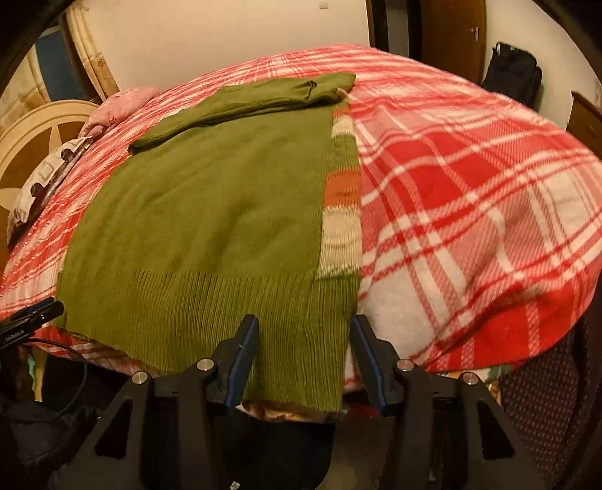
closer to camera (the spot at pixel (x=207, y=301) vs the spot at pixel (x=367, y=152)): the spot at pixel (x=207, y=301)
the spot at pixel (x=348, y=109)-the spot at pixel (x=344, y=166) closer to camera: the spot at pixel (x=344, y=166)
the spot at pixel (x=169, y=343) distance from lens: 137 millimeters
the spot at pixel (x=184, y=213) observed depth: 180 millimeters
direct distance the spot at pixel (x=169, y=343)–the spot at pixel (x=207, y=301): 46 millimeters
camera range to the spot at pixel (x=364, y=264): 122 millimeters
